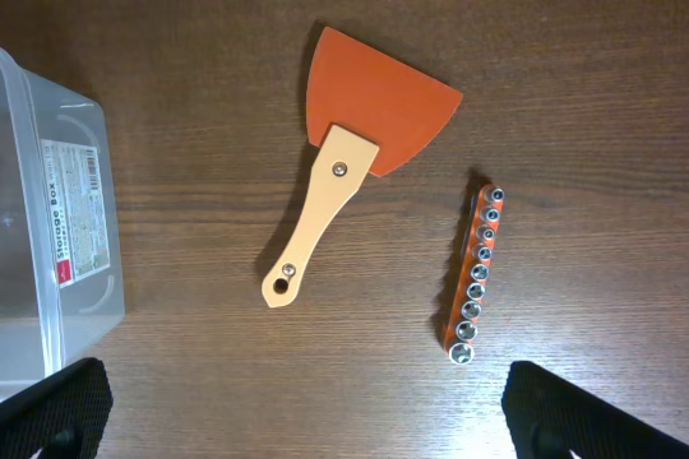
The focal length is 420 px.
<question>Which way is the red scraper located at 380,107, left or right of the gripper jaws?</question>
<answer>right</answer>
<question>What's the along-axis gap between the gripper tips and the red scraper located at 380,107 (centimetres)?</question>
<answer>20.5 centimetres</answer>
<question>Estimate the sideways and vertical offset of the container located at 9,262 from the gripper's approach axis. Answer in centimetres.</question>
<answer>left: 22.6 centimetres and down: 8.3 centimetres</answer>
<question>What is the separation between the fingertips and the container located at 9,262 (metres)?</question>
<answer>0.315 metres</answer>
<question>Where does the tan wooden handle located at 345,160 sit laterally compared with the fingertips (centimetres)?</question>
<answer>right: 2.6 centimetres</answer>
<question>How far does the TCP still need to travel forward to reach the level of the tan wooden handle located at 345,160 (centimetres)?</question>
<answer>19.3 centimetres</answer>
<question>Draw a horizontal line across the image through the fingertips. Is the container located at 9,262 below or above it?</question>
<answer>above</answer>
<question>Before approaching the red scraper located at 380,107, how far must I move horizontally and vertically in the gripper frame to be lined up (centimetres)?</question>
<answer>right: 4.9 centimetres and up: 3.1 centimetres</answer>
